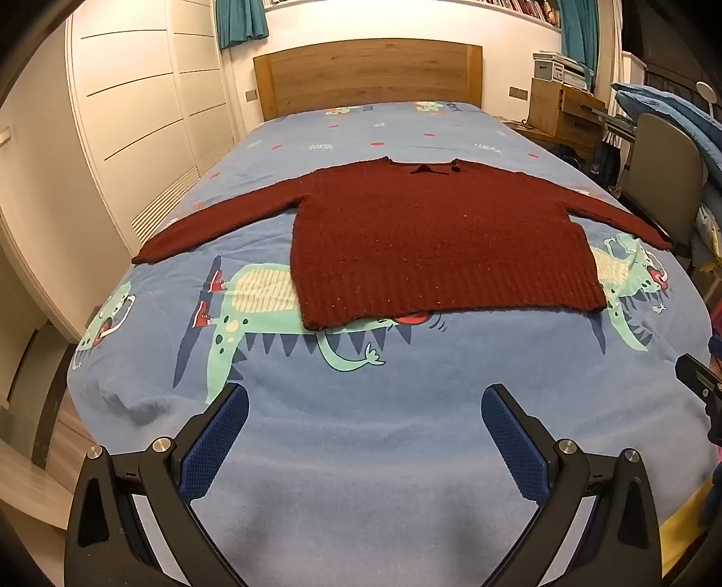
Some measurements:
Q: I'm wondering how far the surface at (495, 301) is from the surface at (528, 509). Tell me briefly.
A: Roughly 0.230 m in a straight line.
Q: I'm wondering how far the surface at (497, 88) is from the surface at (258, 520). Tell me briefly.
A: Roughly 2.434 m in a straight line.
Q: I'm wondering how far the surface at (407, 170) is from the surface at (360, 289). Tell me briefly.
A: Roughly 0.372 m in a straight line.
Q: Let me know the depth of the surface at (306, 68). Answer in a sentence.
A: It's roughly 1.367 m from the lens.
